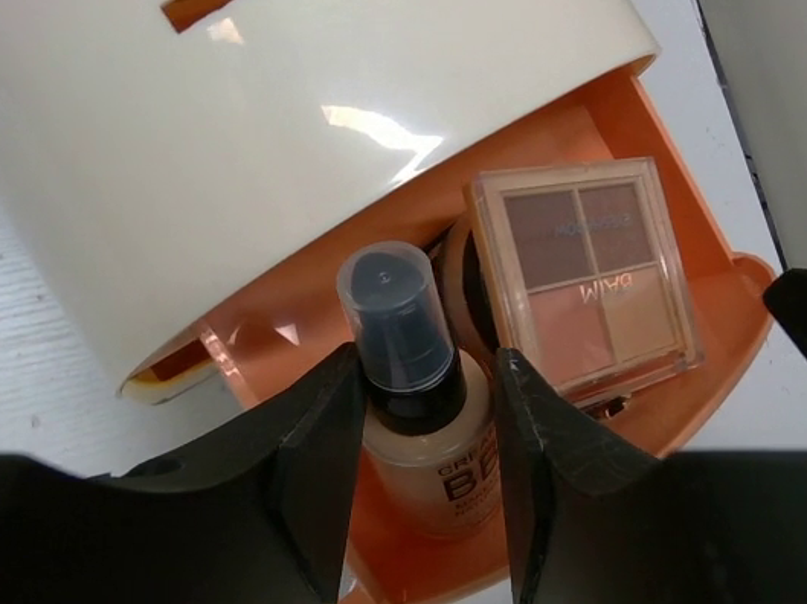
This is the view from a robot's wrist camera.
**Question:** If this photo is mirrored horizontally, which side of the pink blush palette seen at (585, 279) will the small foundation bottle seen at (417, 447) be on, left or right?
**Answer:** right

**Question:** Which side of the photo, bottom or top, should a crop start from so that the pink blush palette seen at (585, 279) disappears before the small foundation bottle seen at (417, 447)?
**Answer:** top

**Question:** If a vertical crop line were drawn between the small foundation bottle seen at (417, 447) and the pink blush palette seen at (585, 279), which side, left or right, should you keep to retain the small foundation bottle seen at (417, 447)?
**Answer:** left

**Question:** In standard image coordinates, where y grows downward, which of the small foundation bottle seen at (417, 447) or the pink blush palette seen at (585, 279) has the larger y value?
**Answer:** the small foundation bottle

